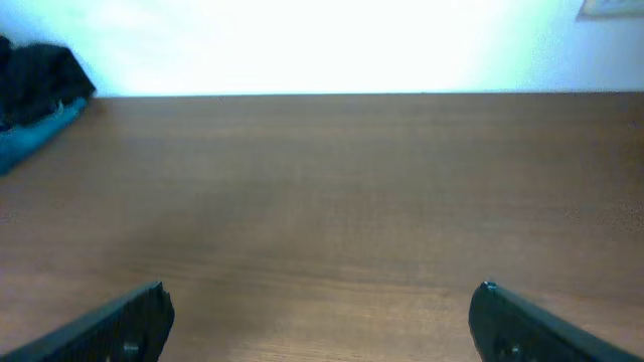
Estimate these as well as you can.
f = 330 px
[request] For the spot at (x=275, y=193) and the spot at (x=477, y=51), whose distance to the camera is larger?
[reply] The spot at (x=477, y=51)
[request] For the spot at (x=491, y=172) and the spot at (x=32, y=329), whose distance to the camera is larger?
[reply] The spot at (x=491, y=172)
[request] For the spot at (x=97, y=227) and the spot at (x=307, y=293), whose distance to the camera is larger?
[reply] The spot at (x=97, y=227)
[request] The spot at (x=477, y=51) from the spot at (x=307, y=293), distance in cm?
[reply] 51.3 cm
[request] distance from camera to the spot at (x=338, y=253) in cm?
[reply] 39.6 cm
